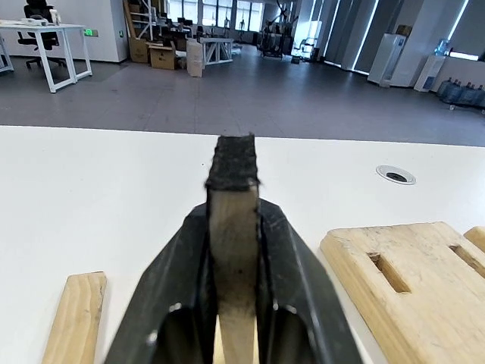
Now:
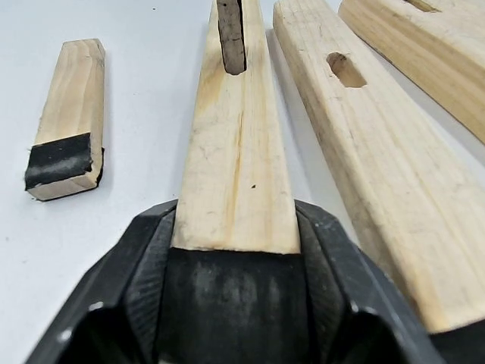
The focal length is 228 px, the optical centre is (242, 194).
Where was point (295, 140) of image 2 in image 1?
out of view
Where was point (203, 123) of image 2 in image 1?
out of view
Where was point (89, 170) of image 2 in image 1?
out of view
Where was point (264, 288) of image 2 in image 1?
moved
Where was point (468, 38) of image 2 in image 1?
[435, 344]
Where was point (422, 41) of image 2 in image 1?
[395, 333]
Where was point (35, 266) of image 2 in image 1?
out of view
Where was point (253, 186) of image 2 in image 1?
out of view
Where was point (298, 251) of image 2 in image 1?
moved
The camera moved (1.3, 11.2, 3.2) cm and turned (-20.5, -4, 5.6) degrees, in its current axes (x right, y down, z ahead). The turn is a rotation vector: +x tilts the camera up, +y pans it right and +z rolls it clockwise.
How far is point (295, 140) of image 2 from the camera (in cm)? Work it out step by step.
Match in image 1: out of view, so can't triangulate
Estimated depth ≈ 12.3 cm
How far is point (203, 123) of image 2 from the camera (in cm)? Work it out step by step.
Match in image 1: out of view, so can't triangulate
Estimated depth ≈ 10.3 cm
